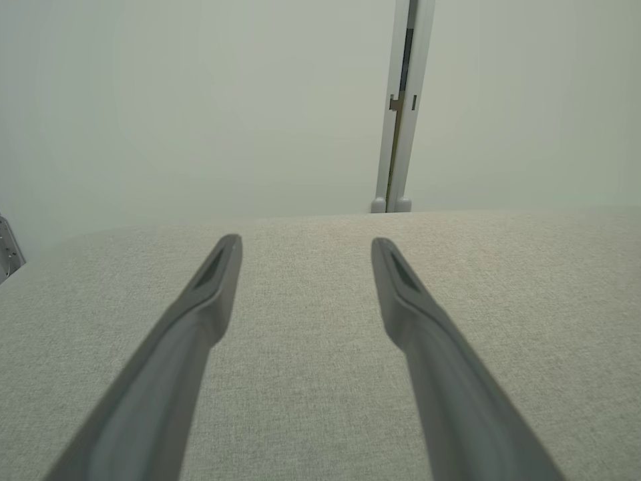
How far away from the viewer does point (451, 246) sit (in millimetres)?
413

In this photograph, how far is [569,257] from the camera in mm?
399

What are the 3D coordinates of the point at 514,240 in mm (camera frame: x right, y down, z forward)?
(248, 0, 431)

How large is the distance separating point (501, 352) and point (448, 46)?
2.349ft

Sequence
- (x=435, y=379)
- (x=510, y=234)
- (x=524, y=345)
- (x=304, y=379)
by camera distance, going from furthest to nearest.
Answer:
(x=510, y=234), (x=524, y=345), (x=304, y=379), (x=435, y=379)

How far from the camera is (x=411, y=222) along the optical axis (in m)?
0.472

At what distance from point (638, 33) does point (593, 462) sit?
3.393ft

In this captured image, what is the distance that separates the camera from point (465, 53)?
743mm

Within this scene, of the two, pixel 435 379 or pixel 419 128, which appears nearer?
pixel 435 379

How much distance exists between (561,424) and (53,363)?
37.9 cm

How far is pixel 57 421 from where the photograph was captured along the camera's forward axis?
20.5 cm

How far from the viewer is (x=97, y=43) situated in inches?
24.09

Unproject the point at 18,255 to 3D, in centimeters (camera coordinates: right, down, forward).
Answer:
(-80.2, 4.2, 78.6)

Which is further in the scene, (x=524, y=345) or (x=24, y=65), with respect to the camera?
(x=24, y=65)

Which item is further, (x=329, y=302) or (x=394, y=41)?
(x=394, y=41)

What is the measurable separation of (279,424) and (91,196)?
80.8 centimetres

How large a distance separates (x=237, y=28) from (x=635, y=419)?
0.807 meters

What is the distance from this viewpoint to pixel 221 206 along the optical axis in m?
0.835

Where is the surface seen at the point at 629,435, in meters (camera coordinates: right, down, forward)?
(0.206, 0.130, 0.220)

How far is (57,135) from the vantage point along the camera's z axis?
26.84 inches

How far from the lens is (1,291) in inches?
13.15

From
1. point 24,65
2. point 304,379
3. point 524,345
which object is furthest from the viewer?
point 24,65

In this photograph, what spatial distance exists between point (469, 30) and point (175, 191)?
2.568ft
